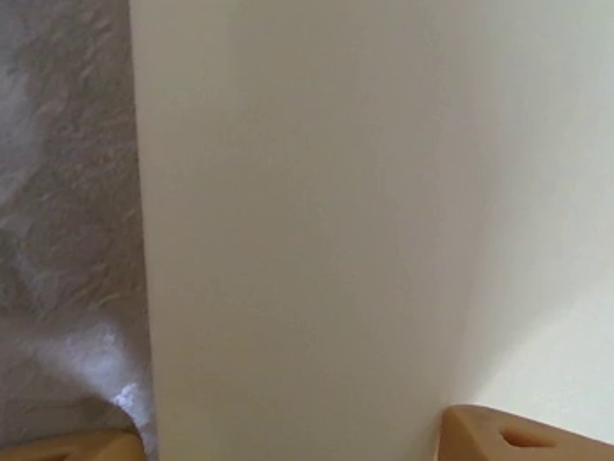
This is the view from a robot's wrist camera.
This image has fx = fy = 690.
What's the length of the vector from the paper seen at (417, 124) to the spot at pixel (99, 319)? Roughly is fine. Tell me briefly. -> Roughly 4 cm.
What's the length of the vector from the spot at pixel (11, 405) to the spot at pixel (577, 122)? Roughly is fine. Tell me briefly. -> Roughly 8 cm.
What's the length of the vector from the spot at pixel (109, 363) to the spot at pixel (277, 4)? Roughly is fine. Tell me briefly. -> Roughly 5 cm.
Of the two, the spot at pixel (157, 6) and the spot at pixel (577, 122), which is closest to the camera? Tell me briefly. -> Closer: the spot at pixel (157, 6)
